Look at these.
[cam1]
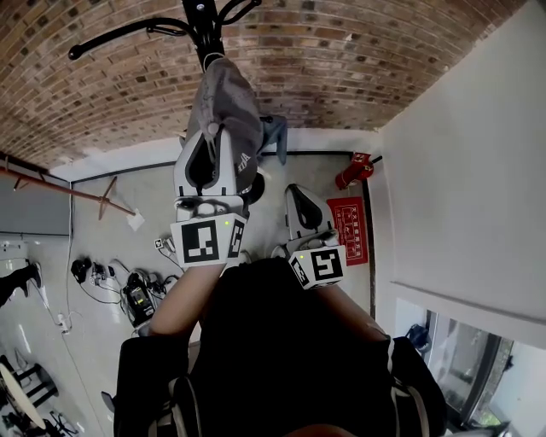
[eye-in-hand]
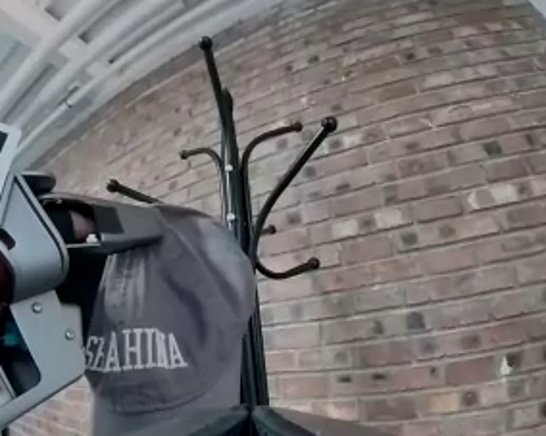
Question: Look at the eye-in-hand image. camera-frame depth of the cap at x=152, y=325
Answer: roughly 6.9 inches

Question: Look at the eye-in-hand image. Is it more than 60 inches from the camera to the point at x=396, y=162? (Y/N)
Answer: N

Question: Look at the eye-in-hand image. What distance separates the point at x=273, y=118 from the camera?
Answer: roughly 35.6 inches

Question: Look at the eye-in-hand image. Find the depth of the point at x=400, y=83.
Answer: roughly 30.8 inches

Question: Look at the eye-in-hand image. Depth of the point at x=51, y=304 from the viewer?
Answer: roughly 4.6 inches

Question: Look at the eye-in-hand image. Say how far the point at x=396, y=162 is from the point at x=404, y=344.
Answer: roughly 17.0 inches

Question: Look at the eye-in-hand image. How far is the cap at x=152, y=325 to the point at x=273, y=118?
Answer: roughly 32.6 inches

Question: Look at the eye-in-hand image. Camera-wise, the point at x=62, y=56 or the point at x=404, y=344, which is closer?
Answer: the point at x=404, y=344

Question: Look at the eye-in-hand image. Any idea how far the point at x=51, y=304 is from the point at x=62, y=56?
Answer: roughly 64.8 inches

